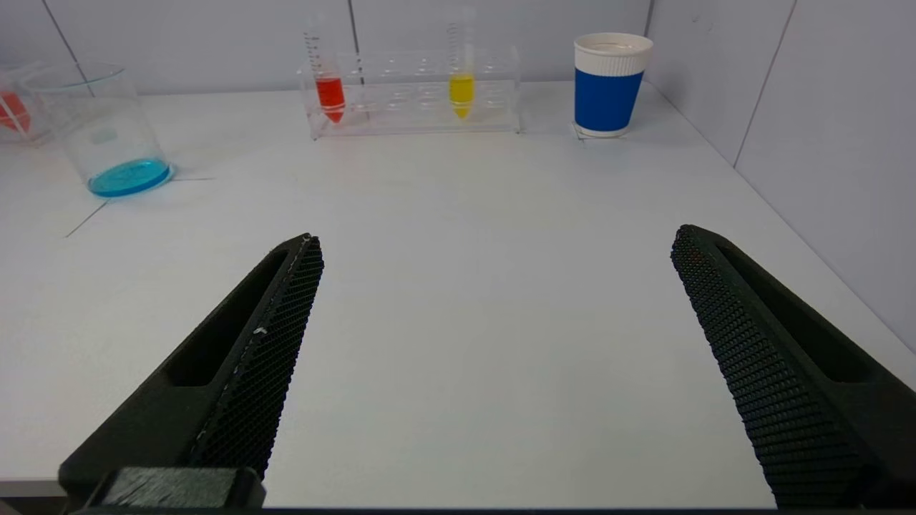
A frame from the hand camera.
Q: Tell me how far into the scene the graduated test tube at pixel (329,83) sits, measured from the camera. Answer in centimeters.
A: 50.5 cm.
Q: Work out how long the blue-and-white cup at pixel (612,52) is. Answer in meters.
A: 0.107 m.
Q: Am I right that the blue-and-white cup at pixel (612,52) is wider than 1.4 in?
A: Yep.
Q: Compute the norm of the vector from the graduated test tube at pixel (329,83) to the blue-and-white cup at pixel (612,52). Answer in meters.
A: 0.303 m.
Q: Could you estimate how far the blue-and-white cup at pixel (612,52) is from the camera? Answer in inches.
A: 19.2 in.
